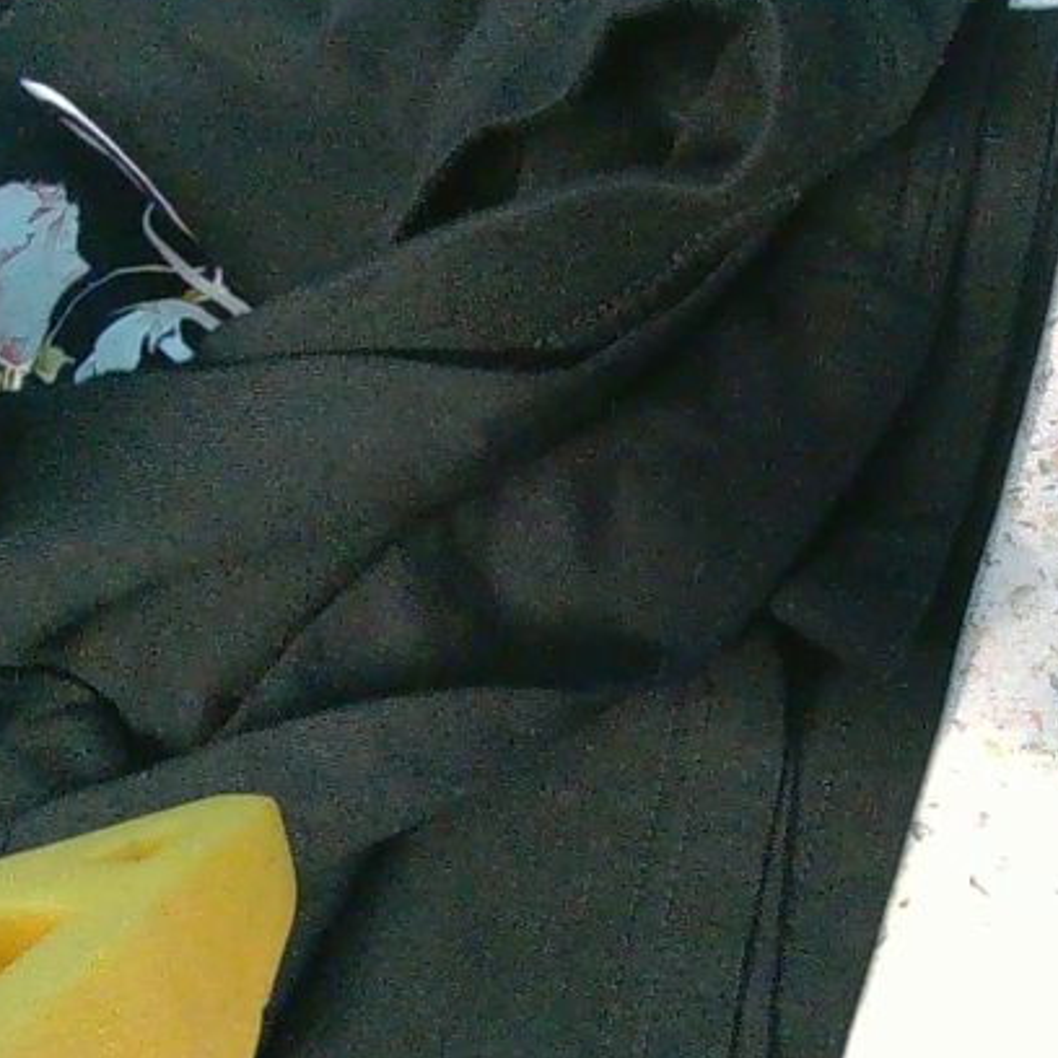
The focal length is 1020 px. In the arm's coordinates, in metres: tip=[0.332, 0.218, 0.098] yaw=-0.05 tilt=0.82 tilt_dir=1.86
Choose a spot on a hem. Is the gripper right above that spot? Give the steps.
Hem: at (888, 696)
Going straight down, the gripper lands at: (859, 816)
Gap right in the image ≈ 0.006 m
Gap up in the image ≈ 0.019 m
Image right, in the arm's axes = (cos(yaw), sin(yaw)) = (cos(-0.05), sin(-0.05)) = (0.999, -0.050)
Image up, in the arm's axes = (-sin(yaw), cos(yaw)) = (0.050, 0.999)
Move = gap right * image right + gap up * image up = 0.006 * (0.999, -0.050) + 0.019 * (0.050, 0.999) = (0.007, 0.019) m
Target = tip + move = (0.332, 0.218) + (0.007, 0.019) = (0.339, 0.237) m
Distance to move = sqrt(0.007^2 + 0.019^2) = 0.02025 m
Lined up (within 0.02 m)? 0.02025 >= 0.02, so no
